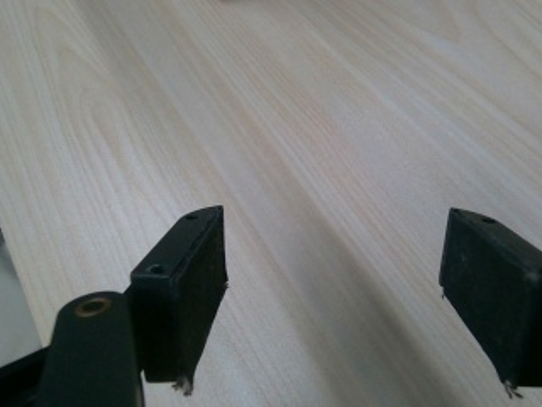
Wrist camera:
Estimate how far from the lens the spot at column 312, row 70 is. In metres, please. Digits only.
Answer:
0.185
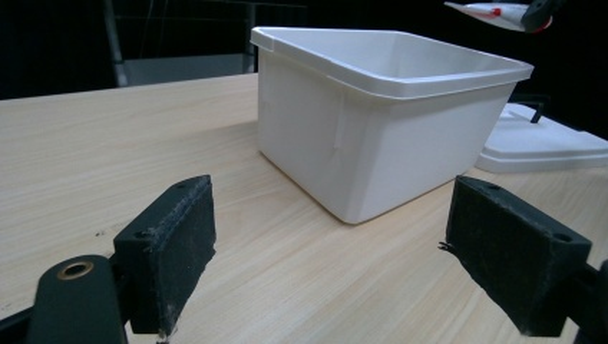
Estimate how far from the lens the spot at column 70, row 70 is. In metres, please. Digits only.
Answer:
1.488
